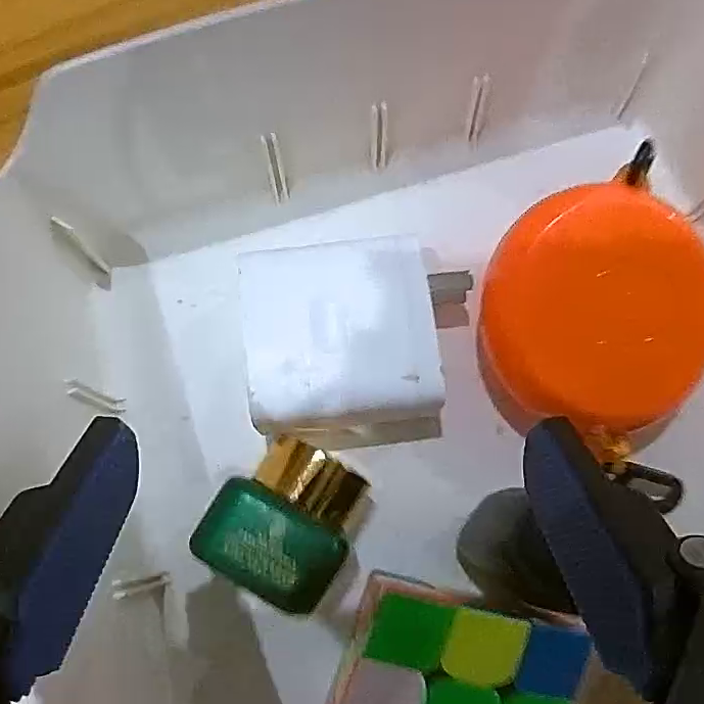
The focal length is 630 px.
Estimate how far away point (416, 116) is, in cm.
20.7
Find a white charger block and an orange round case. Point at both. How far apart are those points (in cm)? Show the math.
White charger block: pixel (339, 331), depth ≈ 17.4 cm
Orange round case: pixel (600, 321), depth ≈ 16.1 cm
Difference in the image plane ≈ 7.2 cm
Depth difference = 17.4 - 16.1 = 1.3 cm
Distance = sqrt(difference in the image plane^2 + depth difference^2) = sqrt(7.2^2 + 1.3^2) = 7.3 cm
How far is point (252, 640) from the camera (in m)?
0.17
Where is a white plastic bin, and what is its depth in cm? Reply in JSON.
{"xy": [528, 9], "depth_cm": 17.7}
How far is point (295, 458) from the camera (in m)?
0.16
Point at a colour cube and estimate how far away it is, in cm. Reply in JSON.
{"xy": [457, 699], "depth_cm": 11.4}
